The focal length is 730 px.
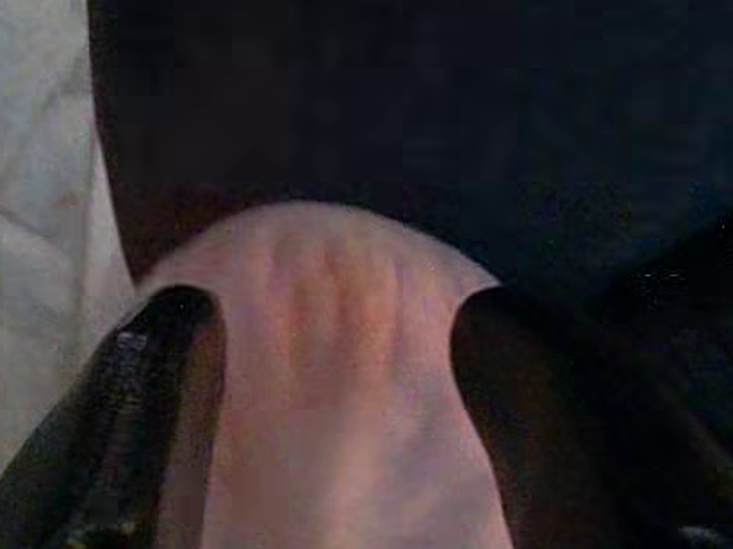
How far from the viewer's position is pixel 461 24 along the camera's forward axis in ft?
0.618

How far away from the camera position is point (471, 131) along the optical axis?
21.5 cm

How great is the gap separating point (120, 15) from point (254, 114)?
0.053 m

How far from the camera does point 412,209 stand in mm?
248

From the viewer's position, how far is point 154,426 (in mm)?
64

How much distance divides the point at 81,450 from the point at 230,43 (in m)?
0.176

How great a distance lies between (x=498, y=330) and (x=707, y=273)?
0.172m

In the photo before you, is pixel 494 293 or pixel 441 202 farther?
pixel 441 202

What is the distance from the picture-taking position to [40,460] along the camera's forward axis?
0.061 m

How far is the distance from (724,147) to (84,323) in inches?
16.28

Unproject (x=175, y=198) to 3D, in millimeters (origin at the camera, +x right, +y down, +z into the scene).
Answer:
(-78, -31, 290)

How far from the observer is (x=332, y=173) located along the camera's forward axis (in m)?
0.245

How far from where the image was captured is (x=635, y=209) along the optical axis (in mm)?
225

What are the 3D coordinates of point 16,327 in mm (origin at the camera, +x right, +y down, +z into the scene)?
(-235, 36, 467)

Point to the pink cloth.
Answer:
(332, 376)

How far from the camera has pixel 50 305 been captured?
48.3 centimetres

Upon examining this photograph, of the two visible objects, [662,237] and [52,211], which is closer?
[662,237]

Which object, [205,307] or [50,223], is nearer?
[205,307]
